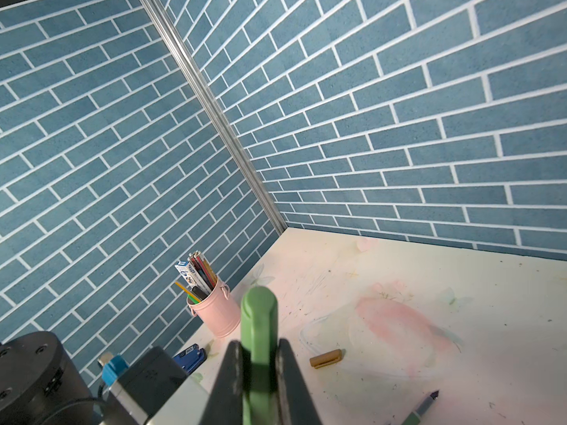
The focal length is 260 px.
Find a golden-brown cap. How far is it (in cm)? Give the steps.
Location: (325, 358)
Edges: (310, 365), (343, 353)
Apparent span = √((343 − 310)² + (365 − 353)²) = 35 px
Physical span ≈ 6.1 cm
Distance from the camera = focal length × physical span ÷ apparent span = 260 × 6.1 ÷ 35 = 45.3 cm
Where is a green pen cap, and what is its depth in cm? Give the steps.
Location: (258, 313)
Edges: (242, 356), (277, 355)
Apparent span = √((277 − 242)² + (356 − 355)²) = 35 px
Physical span ≈ 1.1 cm
Distance from the camera = focal length × physical span ÷ apparent span = 260 × 1.1 ÷ 35 = 8.2 cm
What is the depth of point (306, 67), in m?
0.522
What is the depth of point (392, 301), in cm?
49.6
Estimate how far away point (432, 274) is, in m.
0.497
